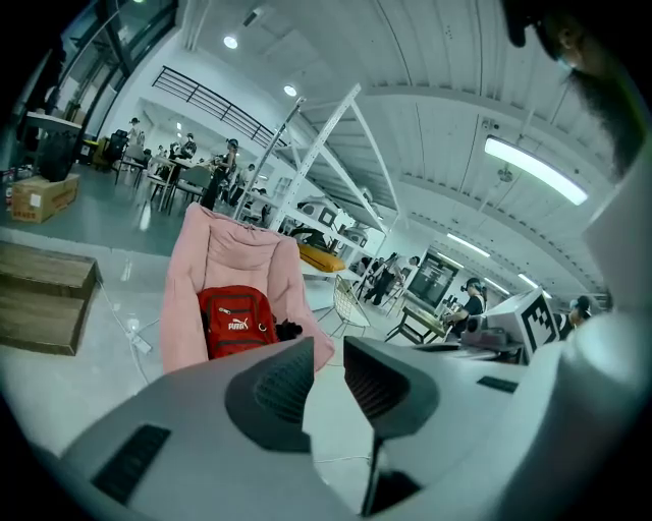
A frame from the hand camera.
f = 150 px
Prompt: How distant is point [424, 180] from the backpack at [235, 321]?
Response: ~137.4 inches

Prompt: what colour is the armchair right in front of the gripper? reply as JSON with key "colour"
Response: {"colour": "pink"}

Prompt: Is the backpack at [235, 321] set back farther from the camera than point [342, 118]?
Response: no

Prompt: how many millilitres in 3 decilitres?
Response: 3 decilitres is 300 millilitres.

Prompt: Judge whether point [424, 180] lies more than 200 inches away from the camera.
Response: no

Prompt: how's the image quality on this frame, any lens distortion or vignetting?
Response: It's a wide fisheye view with strong distortion, dark corners and a slightly soft picture.

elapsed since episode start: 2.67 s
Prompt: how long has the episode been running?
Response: It has been running for 2.67 s.

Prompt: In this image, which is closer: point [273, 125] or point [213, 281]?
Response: point [213, 281]

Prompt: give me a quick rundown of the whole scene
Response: A gripper's jaws fill the bottom of a fisheye view of a large, bright indoor space with a high white ceiling. In front of it is a pink armchair with a red bag on it, with a white metal frame behind. People, tables and chairs are spread across the background, and a cardboard box sits on the left.

